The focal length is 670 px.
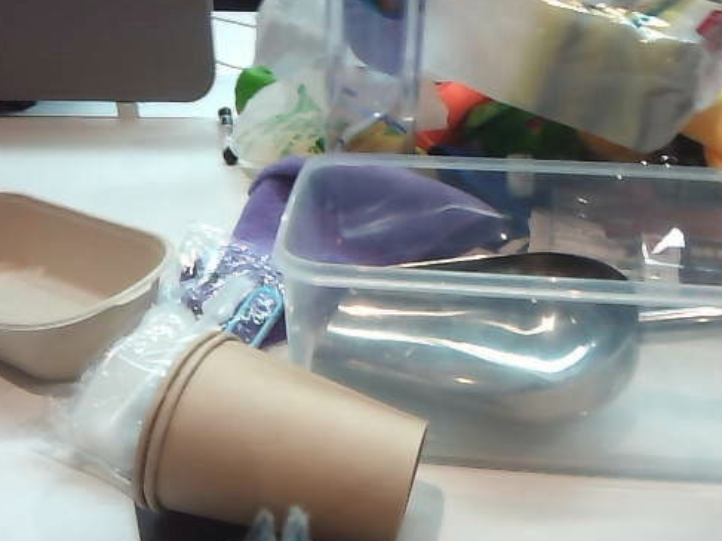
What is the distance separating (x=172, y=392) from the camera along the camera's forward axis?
0.814 feet

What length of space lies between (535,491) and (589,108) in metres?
0.228

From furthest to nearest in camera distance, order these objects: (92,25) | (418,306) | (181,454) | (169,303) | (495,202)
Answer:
(92,25)
(495,202)
(169,303)
(418,306)
(181,454)

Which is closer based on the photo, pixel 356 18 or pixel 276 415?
pixel 276 415

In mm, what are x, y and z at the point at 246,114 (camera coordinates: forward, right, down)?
(594, -101, -137)

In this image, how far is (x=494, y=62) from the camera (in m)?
0.428

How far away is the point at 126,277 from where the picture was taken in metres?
0.415

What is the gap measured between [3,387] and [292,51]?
0.861 ft

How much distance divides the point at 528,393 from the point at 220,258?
0.196m

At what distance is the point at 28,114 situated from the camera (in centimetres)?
74.7

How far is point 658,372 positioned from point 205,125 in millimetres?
574

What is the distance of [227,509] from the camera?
0.253 metres

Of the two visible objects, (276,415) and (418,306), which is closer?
(276,415)

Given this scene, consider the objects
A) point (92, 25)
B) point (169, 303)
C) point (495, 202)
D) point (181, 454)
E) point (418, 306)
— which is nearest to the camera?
point (181, 454)

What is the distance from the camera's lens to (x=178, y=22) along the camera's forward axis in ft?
2.092

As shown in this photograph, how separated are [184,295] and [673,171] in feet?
0.928

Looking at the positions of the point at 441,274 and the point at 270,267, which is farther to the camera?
the point at 270,267

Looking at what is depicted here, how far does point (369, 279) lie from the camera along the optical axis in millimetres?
268

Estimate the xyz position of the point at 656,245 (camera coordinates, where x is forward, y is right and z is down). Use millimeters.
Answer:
(409, 177, -15)

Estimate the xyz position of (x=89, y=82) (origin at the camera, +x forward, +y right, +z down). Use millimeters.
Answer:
(667, -269, -186)

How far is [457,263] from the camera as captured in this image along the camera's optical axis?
40.2 cm

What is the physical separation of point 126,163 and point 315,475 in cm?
47.0

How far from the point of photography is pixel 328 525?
0.248 m
